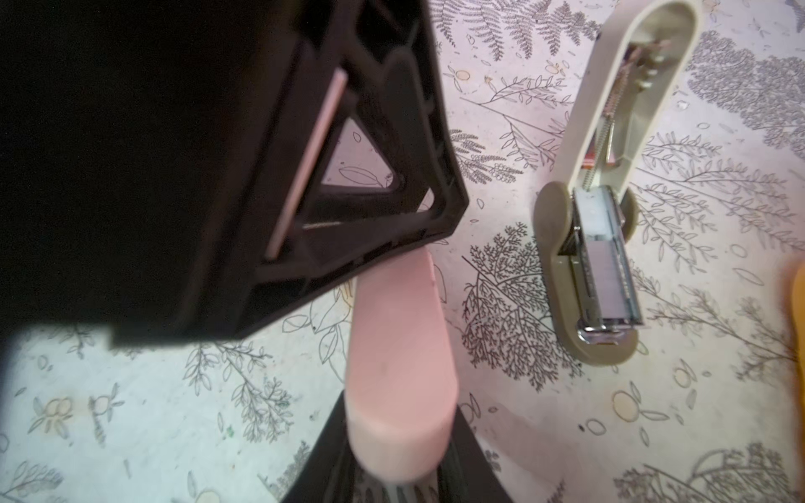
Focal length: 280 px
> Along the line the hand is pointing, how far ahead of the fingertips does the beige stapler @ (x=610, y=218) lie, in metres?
approximately 0.036 metres
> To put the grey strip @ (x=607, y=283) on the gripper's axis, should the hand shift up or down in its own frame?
up
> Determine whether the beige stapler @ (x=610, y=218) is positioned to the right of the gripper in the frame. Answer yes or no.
yes
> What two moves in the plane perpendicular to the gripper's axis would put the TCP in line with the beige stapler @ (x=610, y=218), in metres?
right by 0.082 metres, then up by 0.048 metres
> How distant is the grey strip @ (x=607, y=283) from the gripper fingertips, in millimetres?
approximately 85 millimetres
